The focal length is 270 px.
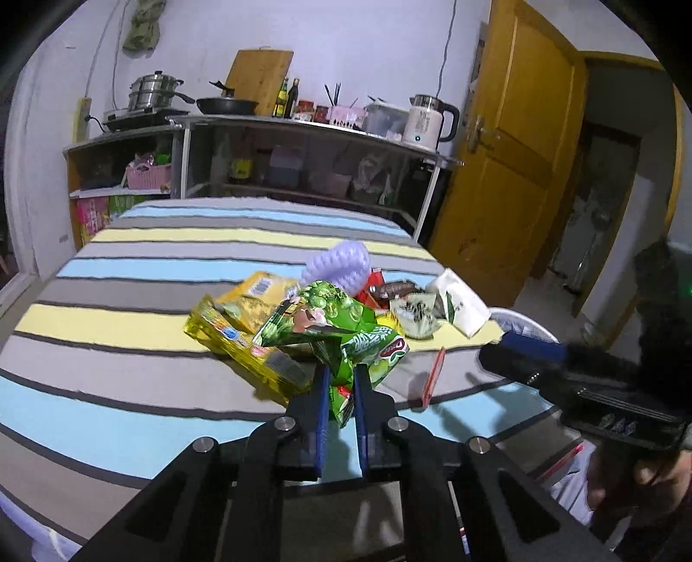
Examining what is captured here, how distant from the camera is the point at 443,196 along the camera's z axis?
1.21 meters

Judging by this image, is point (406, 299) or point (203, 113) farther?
point (203, 113)

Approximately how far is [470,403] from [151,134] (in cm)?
123.7

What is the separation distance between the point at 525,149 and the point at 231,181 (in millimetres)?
1483

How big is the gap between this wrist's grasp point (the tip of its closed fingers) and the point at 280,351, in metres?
0.06

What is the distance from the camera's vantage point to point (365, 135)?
82.1 cm

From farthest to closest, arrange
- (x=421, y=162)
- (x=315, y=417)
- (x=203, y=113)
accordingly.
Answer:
1. (x=421, y=162)
2. (x=203, y=113)
3. (x=315, y=417)

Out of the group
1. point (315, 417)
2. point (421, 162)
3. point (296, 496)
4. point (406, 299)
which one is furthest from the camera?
point (421, 162)

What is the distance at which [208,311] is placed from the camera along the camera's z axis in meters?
0.18

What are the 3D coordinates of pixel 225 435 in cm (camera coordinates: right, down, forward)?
(-7.0, 7.9, 13.3)

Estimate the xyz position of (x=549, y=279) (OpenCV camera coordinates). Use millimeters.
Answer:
(2380, -267, 2391)

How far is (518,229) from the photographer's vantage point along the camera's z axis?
121.4 cm

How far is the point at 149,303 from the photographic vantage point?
8.02 inches

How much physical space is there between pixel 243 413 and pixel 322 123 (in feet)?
4.02

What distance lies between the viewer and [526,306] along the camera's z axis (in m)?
1.68

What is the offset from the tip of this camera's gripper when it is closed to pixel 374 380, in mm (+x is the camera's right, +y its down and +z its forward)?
(16, 5, 0)

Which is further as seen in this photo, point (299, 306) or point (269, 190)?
point (269, 190)

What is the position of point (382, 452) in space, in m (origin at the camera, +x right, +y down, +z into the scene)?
(0.012, 0.045, 0.069)

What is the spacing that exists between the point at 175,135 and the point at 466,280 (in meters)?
1.55

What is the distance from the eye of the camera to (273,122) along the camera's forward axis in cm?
77.2

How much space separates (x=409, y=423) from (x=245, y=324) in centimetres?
15.3

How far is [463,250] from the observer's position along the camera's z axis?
123.7cm

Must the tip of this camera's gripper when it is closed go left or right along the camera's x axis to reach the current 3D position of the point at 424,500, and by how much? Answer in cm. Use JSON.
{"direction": "right", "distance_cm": 1.9}

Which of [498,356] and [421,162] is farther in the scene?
[421,162]

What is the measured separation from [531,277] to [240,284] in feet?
9.79

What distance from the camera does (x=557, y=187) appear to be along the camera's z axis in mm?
1068

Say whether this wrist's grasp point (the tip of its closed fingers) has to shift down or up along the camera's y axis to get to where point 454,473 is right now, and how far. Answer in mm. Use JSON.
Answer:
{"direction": "down", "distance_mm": 18}
